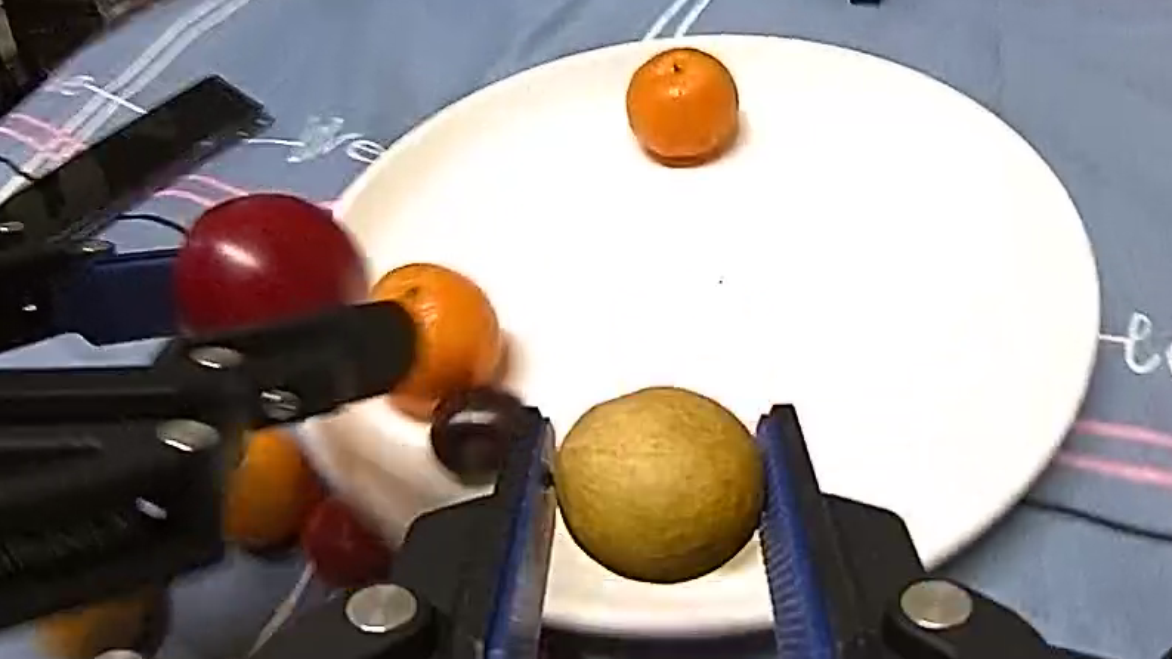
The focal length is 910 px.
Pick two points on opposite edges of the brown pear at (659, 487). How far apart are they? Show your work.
True size ≈ 2.5 cm
Edges: (659, 387), (659, 584)
Size in pixels = 584 - 387 = 197 px
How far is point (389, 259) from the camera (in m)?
0.317
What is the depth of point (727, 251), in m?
0.319
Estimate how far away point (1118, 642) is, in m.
0.191
